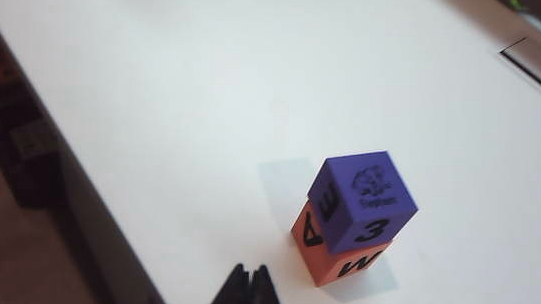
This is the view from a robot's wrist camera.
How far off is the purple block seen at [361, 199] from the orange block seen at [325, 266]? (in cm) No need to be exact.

7

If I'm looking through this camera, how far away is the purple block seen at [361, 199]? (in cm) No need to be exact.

30

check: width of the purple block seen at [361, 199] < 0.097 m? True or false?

True

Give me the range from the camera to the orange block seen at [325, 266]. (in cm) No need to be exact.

33

